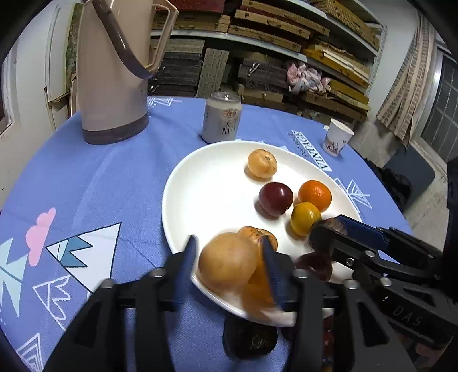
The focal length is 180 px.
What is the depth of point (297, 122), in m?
0.510
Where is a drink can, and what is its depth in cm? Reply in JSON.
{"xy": [222, 118], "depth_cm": 27.0}
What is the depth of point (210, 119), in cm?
27.7
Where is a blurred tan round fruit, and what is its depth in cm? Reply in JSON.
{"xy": [227, 261], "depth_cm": 9.2}
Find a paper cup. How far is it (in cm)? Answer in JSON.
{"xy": [337, 140], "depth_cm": 37.4}
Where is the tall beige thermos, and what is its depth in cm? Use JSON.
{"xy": [114, 71], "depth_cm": 18.2}
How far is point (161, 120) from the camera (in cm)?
34.8
